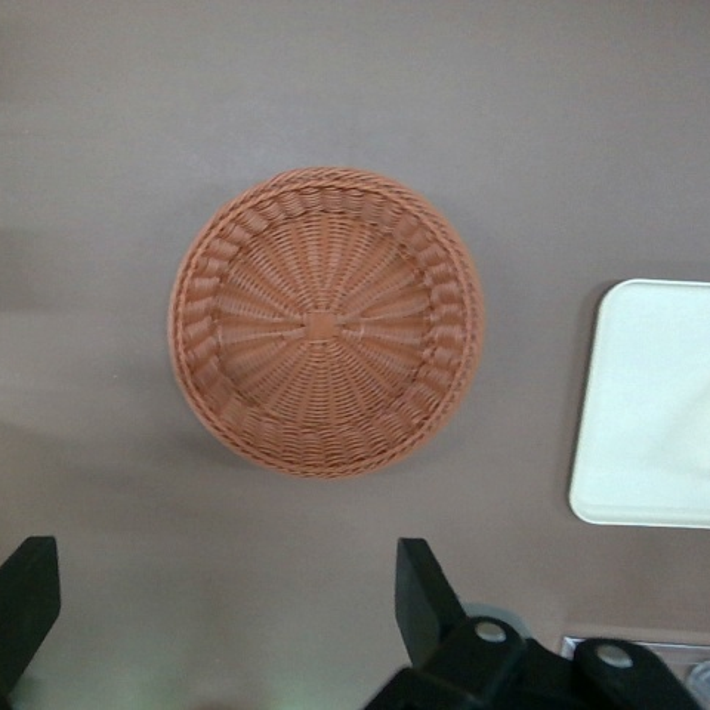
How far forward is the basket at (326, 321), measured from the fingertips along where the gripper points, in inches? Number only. 16.8
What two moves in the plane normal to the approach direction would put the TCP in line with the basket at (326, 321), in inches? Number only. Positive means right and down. +2.6, -0.9
